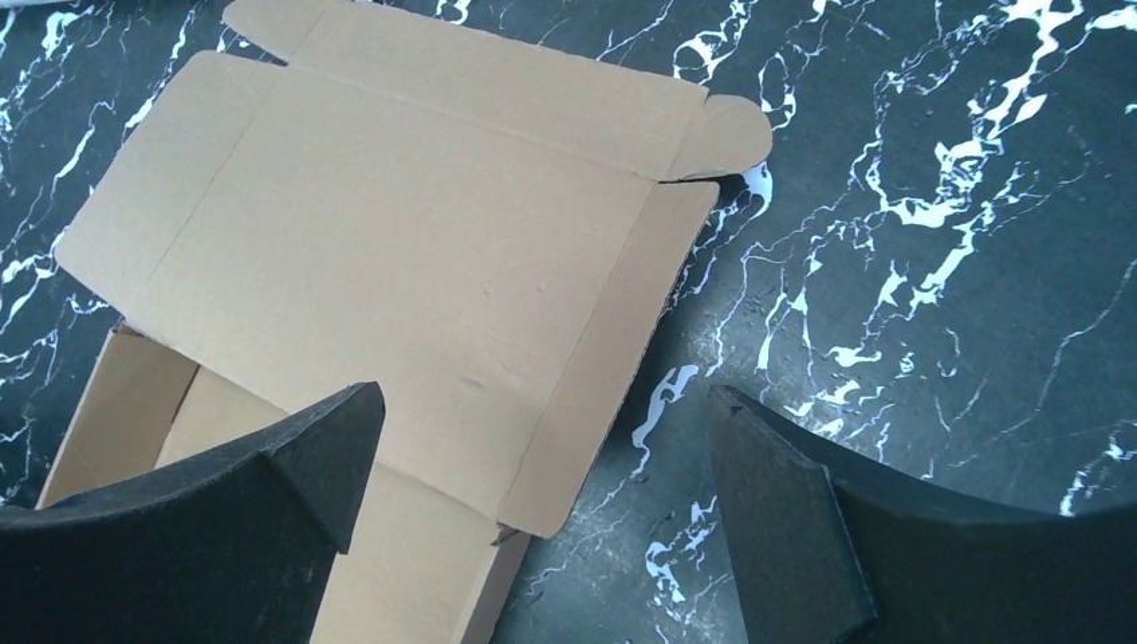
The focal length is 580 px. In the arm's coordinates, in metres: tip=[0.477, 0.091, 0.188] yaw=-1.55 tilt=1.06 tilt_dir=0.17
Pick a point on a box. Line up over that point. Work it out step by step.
Box: at (400, 211)
Spot straight below the gripper: (617, 407)
Offset right in the image ~ -0.115 m
Offset up in the image ~ 0.105 m
Image right, in the arm's axes = (cos(yaw), sin(yaw)) = (cos(-1.55), sin(-1.55)) = (0.021, -1.000)
Image up, in the arm's axes = (-sin(yaw), cos(yaw)) = (1.000, 0.021)
Move = offset right * image right + offset up * image up = -0.115 * (0.021, -1.000) + 0.105 * (1.000, 0.021) = (0.103, 0.117) m
New position = tip + move = (0.477, 0.091) + (0.103, 0.117) = (0.580, 0.208) m
Distance to move = sqrt(0.103**2 + 0.117**2) = 0.156 m
Lined up before moving (within 0.02 m)? 0.156 >= 0.02, so no
